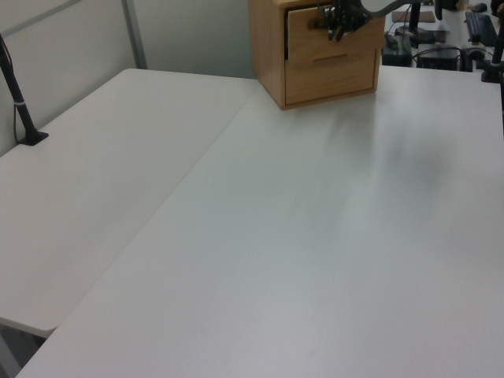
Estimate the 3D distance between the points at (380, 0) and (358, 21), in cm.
28.3
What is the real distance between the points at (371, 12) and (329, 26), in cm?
24.9
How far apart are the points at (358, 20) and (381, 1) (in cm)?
28.4
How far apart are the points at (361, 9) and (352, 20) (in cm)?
5.9
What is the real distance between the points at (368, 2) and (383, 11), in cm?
3.9
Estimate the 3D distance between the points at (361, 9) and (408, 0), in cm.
24.2
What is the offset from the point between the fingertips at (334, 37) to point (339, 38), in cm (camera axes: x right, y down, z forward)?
1.4, 0.6, -1.1
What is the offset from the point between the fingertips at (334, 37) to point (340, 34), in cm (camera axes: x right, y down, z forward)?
1.5, -0.4, -1.7
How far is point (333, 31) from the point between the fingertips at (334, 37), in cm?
3.8
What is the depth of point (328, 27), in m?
1.35
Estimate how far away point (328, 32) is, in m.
1.39
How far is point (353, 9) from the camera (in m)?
1.27
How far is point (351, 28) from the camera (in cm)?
136.7
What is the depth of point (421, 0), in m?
1.03
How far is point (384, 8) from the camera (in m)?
1.08
